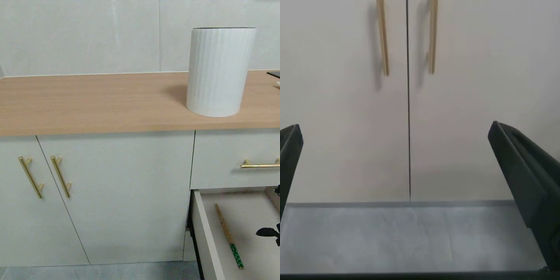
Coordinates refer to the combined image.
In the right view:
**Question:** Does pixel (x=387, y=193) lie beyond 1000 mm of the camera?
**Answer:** no

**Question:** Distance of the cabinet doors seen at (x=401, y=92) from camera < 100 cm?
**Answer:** yes

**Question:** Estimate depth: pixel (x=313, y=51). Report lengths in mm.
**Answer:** around 442 mm

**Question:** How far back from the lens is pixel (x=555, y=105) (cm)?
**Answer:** around 58.1 cm

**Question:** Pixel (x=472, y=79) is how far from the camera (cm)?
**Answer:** around 51.8 cm

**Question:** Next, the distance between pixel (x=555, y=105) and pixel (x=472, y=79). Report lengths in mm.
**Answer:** around 195 mm

